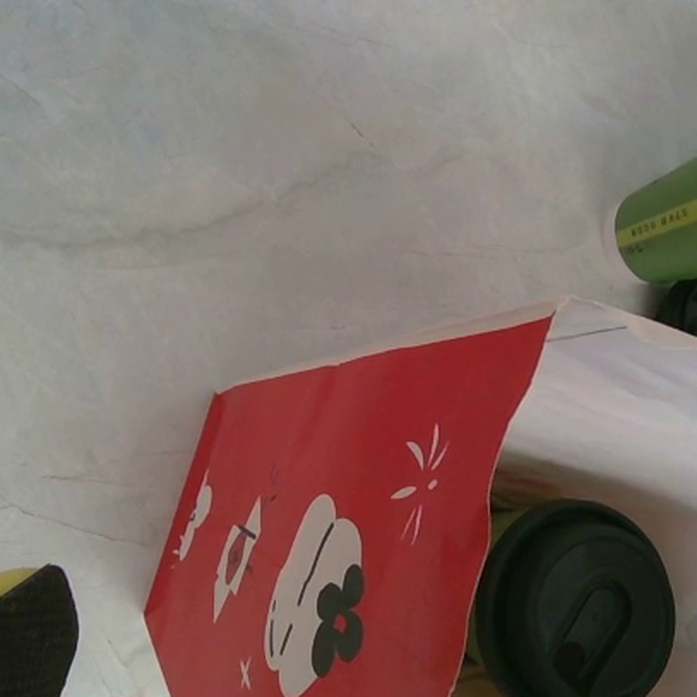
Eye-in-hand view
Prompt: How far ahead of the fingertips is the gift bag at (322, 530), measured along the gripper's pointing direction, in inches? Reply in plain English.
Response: 1.8 inches more.

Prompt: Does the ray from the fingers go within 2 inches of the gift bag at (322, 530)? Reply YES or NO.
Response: YES.

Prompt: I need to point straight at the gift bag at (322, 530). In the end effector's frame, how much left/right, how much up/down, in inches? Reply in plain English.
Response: It's 0.7 inches left and 1.0 inches down.

